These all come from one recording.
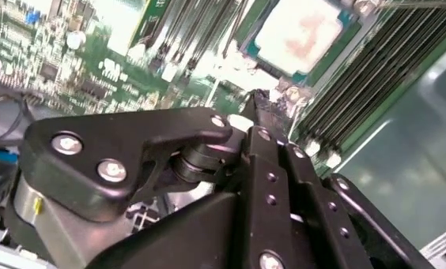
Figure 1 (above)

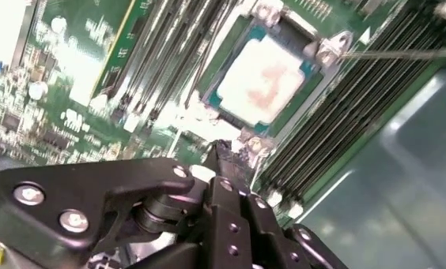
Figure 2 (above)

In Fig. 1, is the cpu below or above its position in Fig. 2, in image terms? Above
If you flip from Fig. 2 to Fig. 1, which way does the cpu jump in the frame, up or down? Up
